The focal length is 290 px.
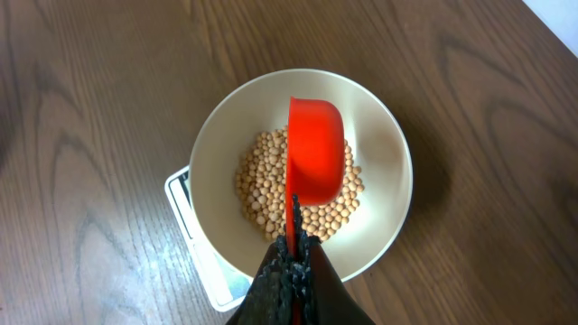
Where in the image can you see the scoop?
[315, 149]

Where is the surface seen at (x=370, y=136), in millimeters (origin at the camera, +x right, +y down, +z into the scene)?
(72, -21, 250)

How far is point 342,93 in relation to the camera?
24.2 centimetres

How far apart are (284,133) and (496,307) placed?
0.852 ft

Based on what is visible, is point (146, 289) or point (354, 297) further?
point (146, 289)

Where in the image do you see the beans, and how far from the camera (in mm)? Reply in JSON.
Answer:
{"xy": [263, 193], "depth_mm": 272}

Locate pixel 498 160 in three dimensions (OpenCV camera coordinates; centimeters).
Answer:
(22.0, -0.1, 30.2)

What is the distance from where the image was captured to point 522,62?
0.322 metres

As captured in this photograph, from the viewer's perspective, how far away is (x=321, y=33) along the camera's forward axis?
0.359m

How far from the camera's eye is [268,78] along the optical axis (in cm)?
24.1

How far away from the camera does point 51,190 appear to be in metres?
0.353

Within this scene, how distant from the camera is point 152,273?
0.317m

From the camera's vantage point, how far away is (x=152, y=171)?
34.3 centimetres

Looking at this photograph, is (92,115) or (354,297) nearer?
(354,297)

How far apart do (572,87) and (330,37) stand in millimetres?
266

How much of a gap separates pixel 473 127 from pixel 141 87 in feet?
1.294

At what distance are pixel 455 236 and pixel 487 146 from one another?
0.102 metres

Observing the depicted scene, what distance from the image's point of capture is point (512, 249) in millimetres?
282

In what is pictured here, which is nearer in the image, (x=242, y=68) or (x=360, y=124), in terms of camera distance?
(x=360, y=124)

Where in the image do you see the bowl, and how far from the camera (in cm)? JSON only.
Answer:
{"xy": [384, 153], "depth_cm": 23.8}
